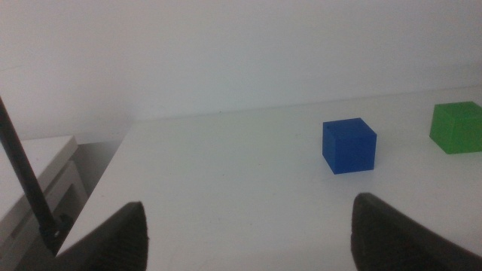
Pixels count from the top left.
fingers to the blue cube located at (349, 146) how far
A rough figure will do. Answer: 33 centimeters
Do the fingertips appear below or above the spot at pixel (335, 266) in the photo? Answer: above
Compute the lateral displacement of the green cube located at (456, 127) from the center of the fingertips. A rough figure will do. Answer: 27 centimeters right
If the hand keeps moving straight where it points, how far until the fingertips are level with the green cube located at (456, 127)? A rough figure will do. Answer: 31 centimeters
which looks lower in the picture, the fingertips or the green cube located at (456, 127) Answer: the fingertips
